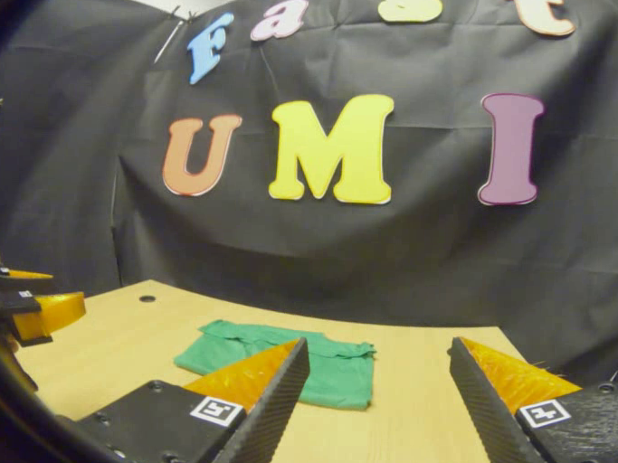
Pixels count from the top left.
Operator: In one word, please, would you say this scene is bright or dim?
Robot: Bright
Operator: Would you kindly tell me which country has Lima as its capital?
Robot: Peru
Operator: What's the distance from my viewpoint to the shirt at (x=331, y=370)? Use a full sentence.
Robot: The estimated depth of the shirt at (x=331, y=370) from the camera is 495 mm.
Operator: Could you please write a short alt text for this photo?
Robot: A gripper faces a table with a folded cloth on it, in front of a dark backdrop decorated with letters.
Operator: From where this photo was taken, how far away is the spot at (x=338, y=375)? Use a full sentence.
Robot: The spot at (x=338, y=375) has a depth from the camera of 475 mm.
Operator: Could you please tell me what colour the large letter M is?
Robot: Yellow
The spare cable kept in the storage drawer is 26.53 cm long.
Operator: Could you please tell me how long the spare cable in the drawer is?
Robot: 26.53 cm
